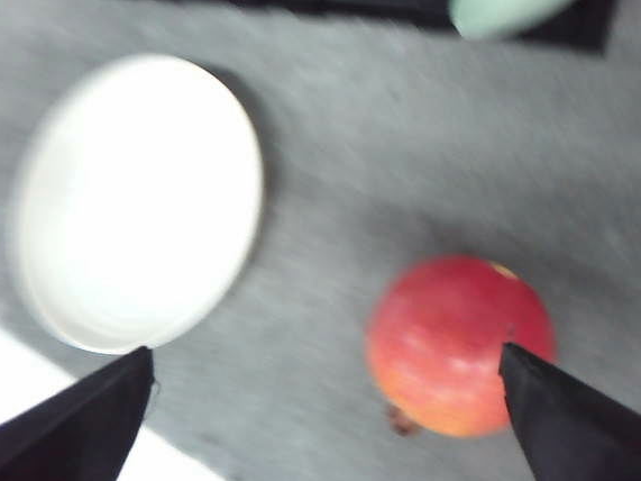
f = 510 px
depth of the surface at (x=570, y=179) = 26.2 cm
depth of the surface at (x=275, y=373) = 30.8 cm
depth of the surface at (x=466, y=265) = 23.1 cm
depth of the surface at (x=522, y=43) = 28.4 cm
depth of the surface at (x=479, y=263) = 23.2 cm
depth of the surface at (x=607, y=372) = 24.3 cm
